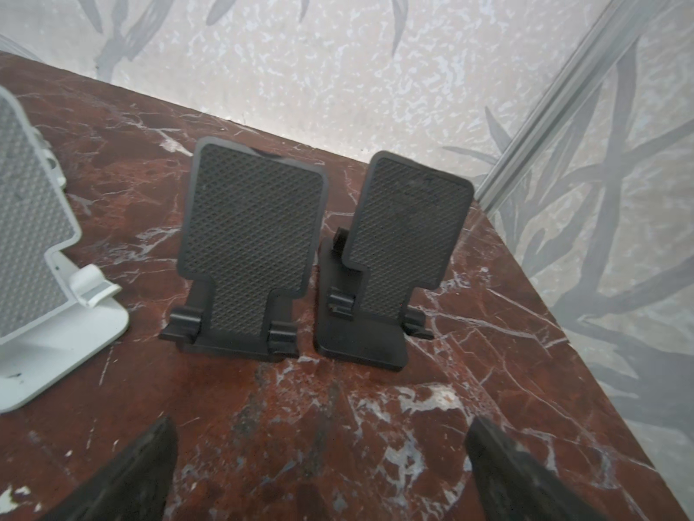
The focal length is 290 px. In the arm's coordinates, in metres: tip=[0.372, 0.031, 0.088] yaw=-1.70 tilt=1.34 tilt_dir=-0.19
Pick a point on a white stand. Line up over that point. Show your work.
White stand: pixel (6, 373)
Where the gripper would land: (280, 498)
Offset right in the picture ≈ -0.136 m
Offset up in the picture ≈ 0.032 m
Picture right, in the arm's axes = (cos(yaw), sin(yaw)) = (cos(-1.70), sin(-1.70)) = (-0.129, -0.992)
Picture up, in the arm's axes = (-sin(yaw), cos(yaw)) = (0.992, -0.129)
Move = offset right × picture right + offset up × picture up = -0.136 × (-0.129, -0.992) + 0.032 × (0.992, -0.129) = (0.049, 0.131) m
Target = tip + move = (0.372, 0.031) + (0.049, 0.131) = (0.421, 0.162) m
Distance to move = √(0.049² + 0.131²) = 0.140 m
Already lined up (within 0.02 m)? 0.140 ≥ 0.02, so no
